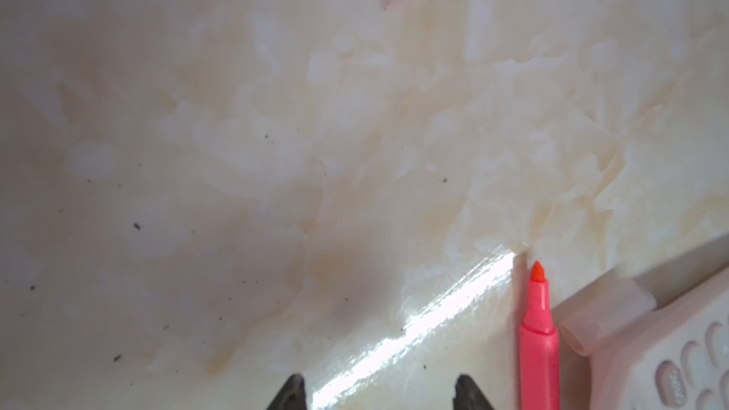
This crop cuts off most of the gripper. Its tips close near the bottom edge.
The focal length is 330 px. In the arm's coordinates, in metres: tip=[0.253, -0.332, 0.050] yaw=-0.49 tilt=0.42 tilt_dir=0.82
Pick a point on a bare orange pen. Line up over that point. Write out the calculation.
Bare orange pen: at (540, 385)
Going straight down, the gripper lands at: (363, 331)
Gap right in the image ≈ 0.075 m
Gap up in the image ≈ -0.022 m
Image right, in the arm's axes = (cos(yaw), sin(yaw)) = (cos(-0.49), sin(-0.49)) = (0.882, -0.471)
Image up, in the arm's axes = (-sin(yaw), cos(yaw)) = (0.471, 0.882)
Move = gap right · image right + gap up · image up = 0.075 · (0.882, -0.471) + (-0.022) · (0.471, 0.882) = (0.056, -0.055) m
Goal = tip + move = (0.253, -0.332) + (0.056, -0.055) = (0.309, -0.387) m
Length of the move = √(0.056² + (-0.055)²) = 0.078 m
Lined up to begin with (within 0.02 m)? 0.078 ≥ 0.02, so no
